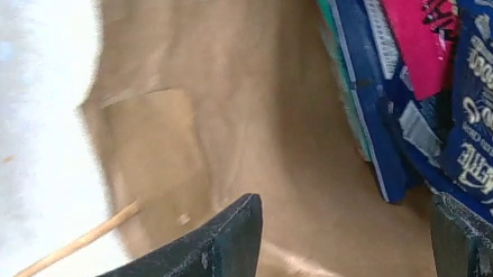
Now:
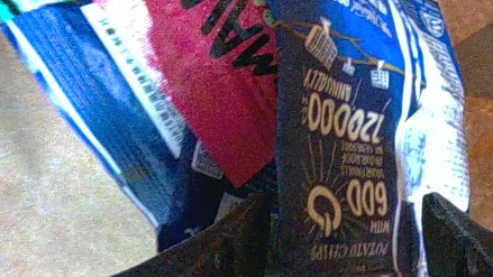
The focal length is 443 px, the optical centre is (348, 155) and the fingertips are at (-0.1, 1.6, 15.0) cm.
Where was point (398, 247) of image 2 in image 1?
out of view
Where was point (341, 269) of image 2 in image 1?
[475, 145]
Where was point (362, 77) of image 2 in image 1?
out of view
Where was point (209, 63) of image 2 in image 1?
[421, 26]
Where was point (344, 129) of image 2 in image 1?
[486, 79]
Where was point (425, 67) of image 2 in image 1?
out of view
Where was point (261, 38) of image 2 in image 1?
[449, 20]
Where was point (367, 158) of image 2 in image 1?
out of view
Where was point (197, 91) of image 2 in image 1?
[410, 40]
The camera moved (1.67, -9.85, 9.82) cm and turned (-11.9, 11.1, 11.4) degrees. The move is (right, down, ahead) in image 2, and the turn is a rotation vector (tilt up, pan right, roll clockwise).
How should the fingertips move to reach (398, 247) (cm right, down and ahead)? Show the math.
In image 1: out of view, so can't triangulate
Depth ≈ 16.8 cm
Right of the camera = (x - centre x) · depth / focal length = (398 - 348) · 16.8 / 443 = 1.9 cm
Down from the camera = (y - centre y) · depth / focal length = (247 - 155) · 16.8 / 443 = 3.5 cm
Offset = (right, down, depth) - fingertips = (1.9, 3.5, 16.8) - (-0.1, 1.6, 15.0) = (2.0, 1.9, 1.8) cm
Between the fingers? no
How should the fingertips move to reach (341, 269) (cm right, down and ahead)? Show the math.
In image 1: (475, 145)
Lens distortion: small
With the camera's turn undone = (475, 145) rotated by (11.9, -11.1, -11.4) degrees = (375, 37)
Disparity in y = 37 - 269 = -232 px
Pixels from centre = 37 - 155 = -118 px
Depth = (focal length · move down - pixels from centre · move ahead) / disparity = (443 · (-9.85) - (-118) · 9.82) / (-232) = (-4363.55 - (-1158.76)) / (-232) = -3204.79 / (-232) = 13.8 cm
Right of the camera = (x - centre x) · depth / focal length = (341 - 348) · 13.8 / 443 = -0.2 cm
Down from the camera = (y - centre y) · depth / focal length = (269 - 155) · 13.8 / 443 = 3.6 cm
Offset = (right, down, depth) - fingertips = (-0.2, 3.6, 13.8) - (-0.1, 1.6, 15.0) = (-0.1, 2.0, -1.2) cm
Between the fingers? yes
